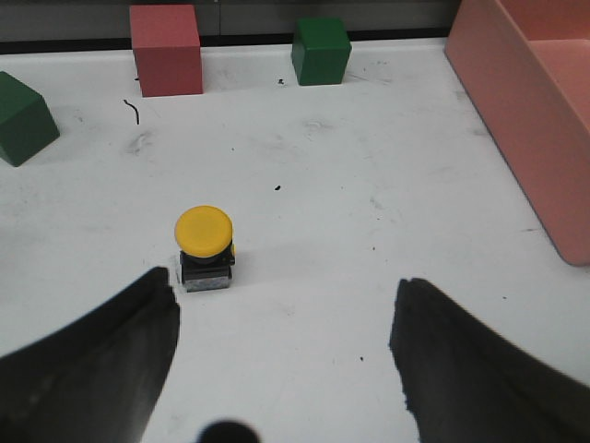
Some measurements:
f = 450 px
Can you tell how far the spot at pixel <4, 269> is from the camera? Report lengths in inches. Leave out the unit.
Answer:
13.3
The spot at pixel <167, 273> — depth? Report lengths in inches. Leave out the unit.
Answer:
4.2
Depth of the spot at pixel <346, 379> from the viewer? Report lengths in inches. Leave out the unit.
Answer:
12.8
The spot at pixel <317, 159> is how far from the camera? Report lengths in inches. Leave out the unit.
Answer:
17.1
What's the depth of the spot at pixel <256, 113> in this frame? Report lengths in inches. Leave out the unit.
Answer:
18.0
